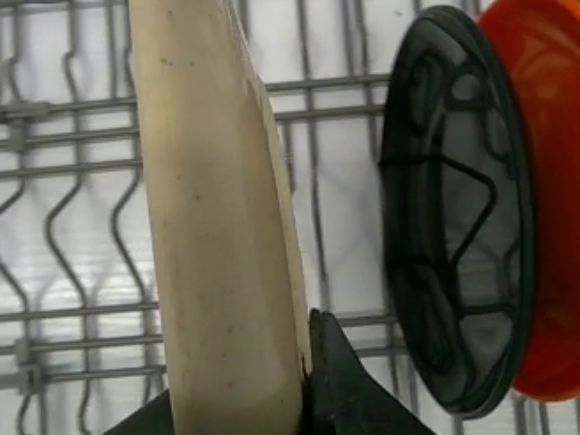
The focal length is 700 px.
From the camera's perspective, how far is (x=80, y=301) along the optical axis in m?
0.337

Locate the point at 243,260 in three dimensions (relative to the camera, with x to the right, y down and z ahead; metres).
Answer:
(-0.005, 0.005, 0.077)

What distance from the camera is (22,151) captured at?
1.145ft

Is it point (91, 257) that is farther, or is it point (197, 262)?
point (91, 257)

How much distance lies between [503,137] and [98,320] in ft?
0.714

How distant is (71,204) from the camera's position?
34.5 cm

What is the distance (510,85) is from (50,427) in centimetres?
25.8

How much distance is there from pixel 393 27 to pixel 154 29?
0.282m

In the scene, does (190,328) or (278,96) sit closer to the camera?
(190,328)

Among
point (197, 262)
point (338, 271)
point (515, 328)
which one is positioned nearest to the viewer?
point (197, 262)

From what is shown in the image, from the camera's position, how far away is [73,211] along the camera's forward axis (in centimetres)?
34.5

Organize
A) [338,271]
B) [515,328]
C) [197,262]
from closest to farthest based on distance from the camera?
[197,262] → [515,328] → [338,271]

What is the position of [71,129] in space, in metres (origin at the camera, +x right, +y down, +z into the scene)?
(-0.108, -0.043, 0.349)

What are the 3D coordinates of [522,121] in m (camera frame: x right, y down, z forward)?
(0.065, -0.027, 0.196)

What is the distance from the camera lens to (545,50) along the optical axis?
0.231m

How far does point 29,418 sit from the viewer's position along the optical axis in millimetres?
331

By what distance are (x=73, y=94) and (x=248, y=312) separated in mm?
299

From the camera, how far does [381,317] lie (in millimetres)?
324

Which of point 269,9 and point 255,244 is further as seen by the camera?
point 269,9

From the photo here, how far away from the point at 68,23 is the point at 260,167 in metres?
0.309

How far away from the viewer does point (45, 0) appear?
0.357 metres

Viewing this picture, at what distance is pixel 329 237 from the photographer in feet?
1.097

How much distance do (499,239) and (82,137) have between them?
221 millimetres
